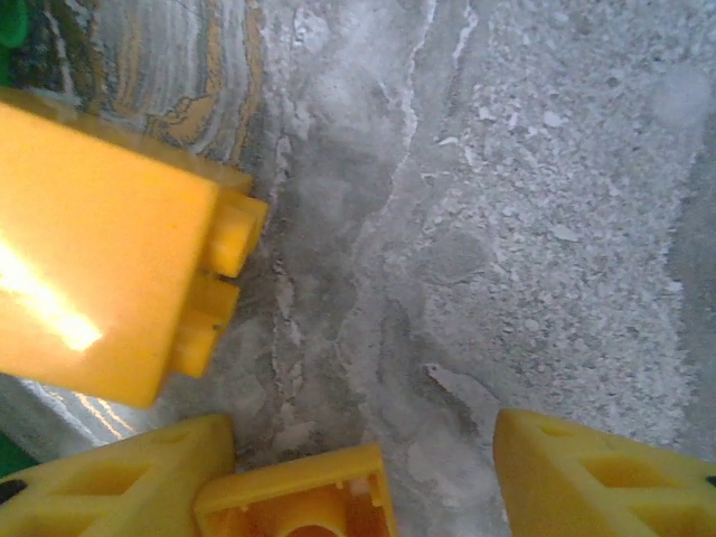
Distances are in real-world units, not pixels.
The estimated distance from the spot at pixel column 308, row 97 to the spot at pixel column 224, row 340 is 50mm.
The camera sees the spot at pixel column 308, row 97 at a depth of 79mm.
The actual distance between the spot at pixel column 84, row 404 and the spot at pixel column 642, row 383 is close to 123mm.
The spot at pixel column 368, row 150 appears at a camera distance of 82mm.
